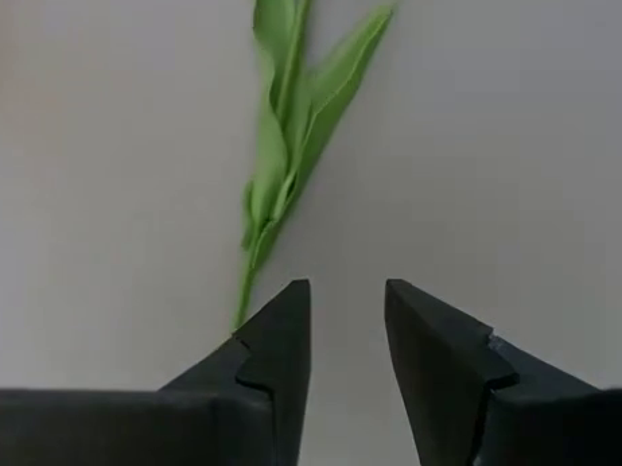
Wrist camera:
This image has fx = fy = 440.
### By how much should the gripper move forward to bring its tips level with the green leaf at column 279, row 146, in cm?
5.3

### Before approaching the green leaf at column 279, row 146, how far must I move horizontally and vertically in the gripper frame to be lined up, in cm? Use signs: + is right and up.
[-2.0, 3.1]

